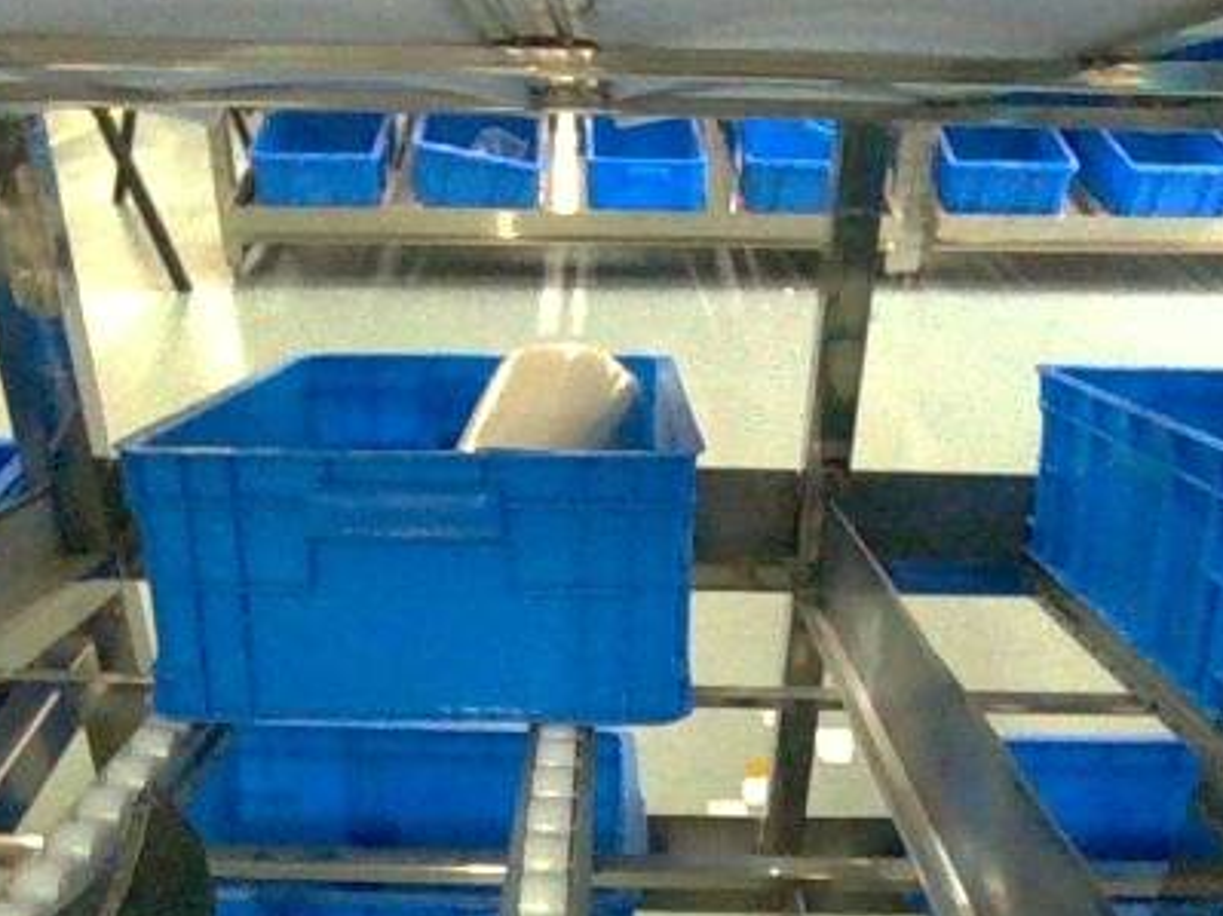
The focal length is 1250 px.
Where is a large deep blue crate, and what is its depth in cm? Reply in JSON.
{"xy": [347, 568], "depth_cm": 68.0}
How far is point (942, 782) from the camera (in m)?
0.669
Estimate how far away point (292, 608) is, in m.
0.688
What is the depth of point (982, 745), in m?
0.623
